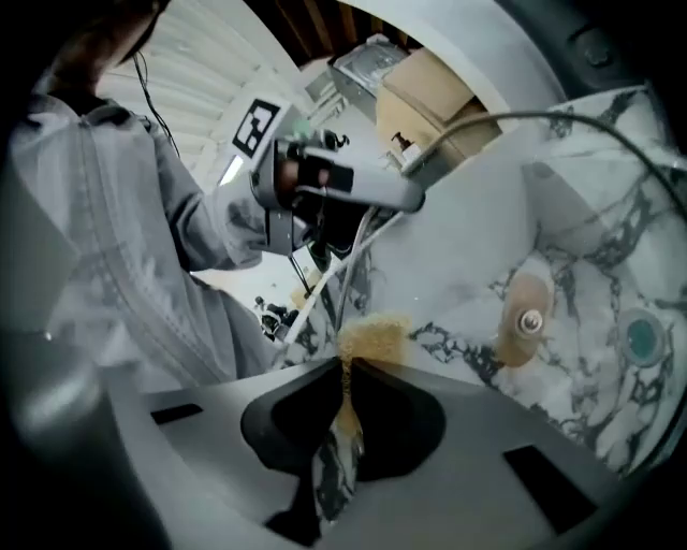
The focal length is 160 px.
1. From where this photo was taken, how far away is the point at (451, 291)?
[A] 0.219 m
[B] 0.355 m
[A]
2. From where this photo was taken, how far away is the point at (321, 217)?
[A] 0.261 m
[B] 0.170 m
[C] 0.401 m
[B]
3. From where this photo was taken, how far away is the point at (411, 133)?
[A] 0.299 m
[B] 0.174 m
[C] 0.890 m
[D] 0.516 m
[D]
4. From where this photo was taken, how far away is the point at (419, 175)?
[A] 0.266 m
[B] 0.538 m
[B]
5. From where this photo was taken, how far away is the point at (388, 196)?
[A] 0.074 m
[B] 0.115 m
[B]
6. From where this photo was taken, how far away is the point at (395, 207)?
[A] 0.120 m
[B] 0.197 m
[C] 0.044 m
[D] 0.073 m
[A]
